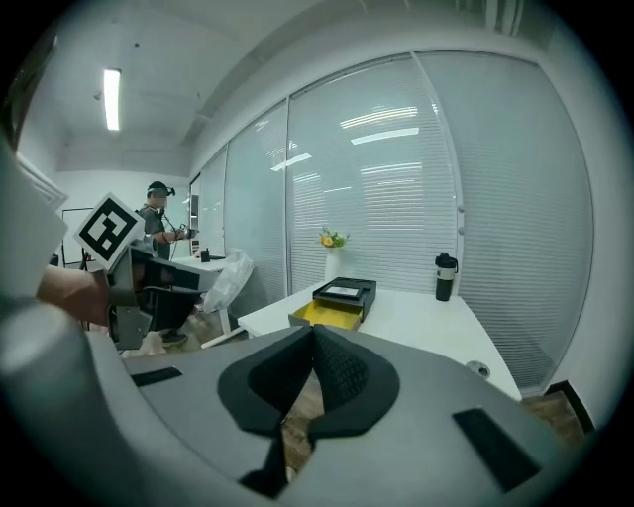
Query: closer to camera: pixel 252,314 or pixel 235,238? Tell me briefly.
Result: Pixel 252,314.
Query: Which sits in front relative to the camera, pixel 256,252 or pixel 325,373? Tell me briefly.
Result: Pixel 325,373 is in front.
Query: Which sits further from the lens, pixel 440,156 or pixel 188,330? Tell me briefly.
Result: Pixel 188,330 is farther.
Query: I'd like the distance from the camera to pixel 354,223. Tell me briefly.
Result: 85.9 cm from the camera.
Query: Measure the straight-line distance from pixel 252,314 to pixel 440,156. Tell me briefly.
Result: Roughly 115.1 cm.
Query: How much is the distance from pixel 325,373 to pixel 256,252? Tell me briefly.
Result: Estimated: 142.8 cm.
